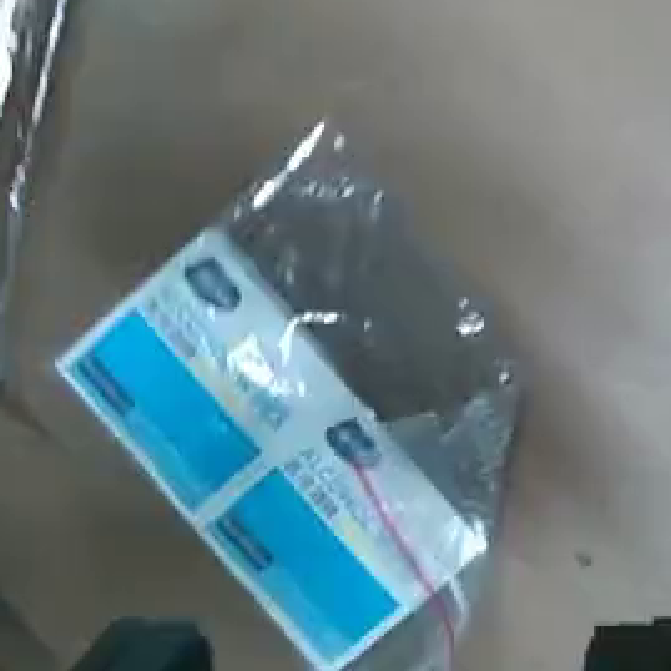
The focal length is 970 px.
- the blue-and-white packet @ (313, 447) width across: 11.2cm
